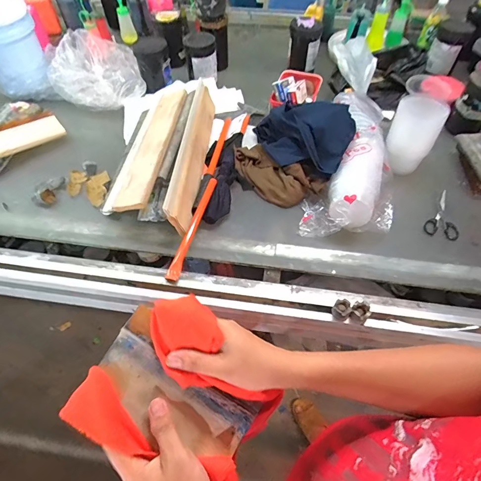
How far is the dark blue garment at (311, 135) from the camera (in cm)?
91.8
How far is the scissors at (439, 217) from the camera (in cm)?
85.4
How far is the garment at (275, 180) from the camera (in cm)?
90.5
